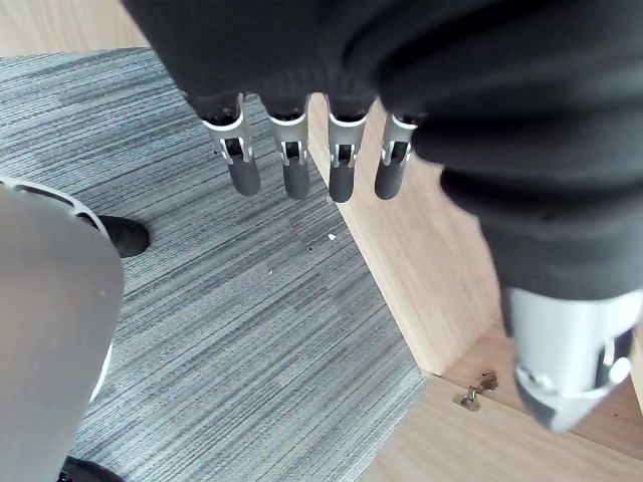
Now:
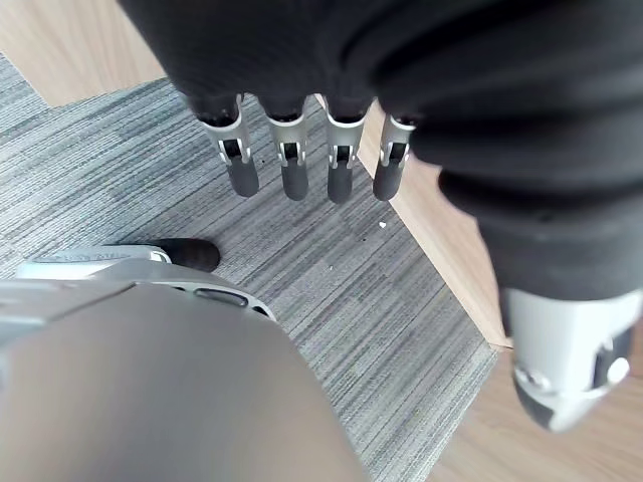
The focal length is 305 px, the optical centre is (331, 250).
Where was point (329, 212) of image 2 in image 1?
[277, 215]
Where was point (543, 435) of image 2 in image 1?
[449, 467]
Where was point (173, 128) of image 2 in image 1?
[121, 101]
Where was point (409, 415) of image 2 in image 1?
[329, 432]
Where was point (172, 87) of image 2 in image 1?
[127, 61]
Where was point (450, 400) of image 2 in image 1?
[373, 421]
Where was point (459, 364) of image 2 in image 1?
[387, 385]
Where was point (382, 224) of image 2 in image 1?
[331, 236]
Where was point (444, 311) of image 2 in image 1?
[380, 331]
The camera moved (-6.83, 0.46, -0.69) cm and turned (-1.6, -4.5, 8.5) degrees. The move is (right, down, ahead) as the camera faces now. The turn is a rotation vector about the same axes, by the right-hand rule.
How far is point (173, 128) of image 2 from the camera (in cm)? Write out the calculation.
Match in image 1: (121, 101)
Lens distortion: small
Corrected for the turn = (121, 101) rotated by (1.6, 4.5, -8.5) degrees = (133, 128)
Shift in x = 133 - 173 = -40 px
Pixels from centre = 133 - 331 = -198 px
Depth = (focal length * move right - pixels from centre * move ahead) / shift = (305 * (-6.83) - (-198) * (-0.69)) / (-40) = (-2083.15 - 136.62) / (-40) = -2219.77 / (-40) = 55.5 cm
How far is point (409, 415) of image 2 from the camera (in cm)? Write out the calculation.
Match in image 1: (329, 432)
Lens distortion: small
Corrected for the turn = (329, 432) rotated by (1.6, 4.5, -8.5) degrees = (379, 418)
Shift in x = 379 - 409 = -30 px
Pixels from centre = 379 - 331 = 48 px
Depth = (focal length * move right - pixels from centre * move ahead) / shift = (305 * (-6.83) - 48 * (-0.69)) / (-30) = (-2083.15 - (-33.12)) / (-30) = -2050.03 / (-30) = 68.3 cm
